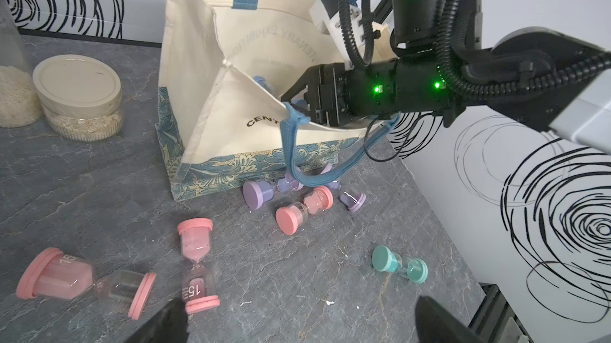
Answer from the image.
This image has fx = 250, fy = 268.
How far ahead, along the approach direction, is the cream canvas bag @ [217, 104] from the gripper fingers? I need it in inches.
Along the gripper's pointing direction, the cream canvas bag @ [217, 104] lies ahead of the fingertips by 6.8 inches.
Need to align with the cream canvas bag @ [217, 104]: what's my horizontal and vertical correction? I need it in inches.
In the wrist camera view, aligning the jaws with the cream canvas bag @ [217, 104] takes a move of 3.1 inches left and 1.2 inches up.
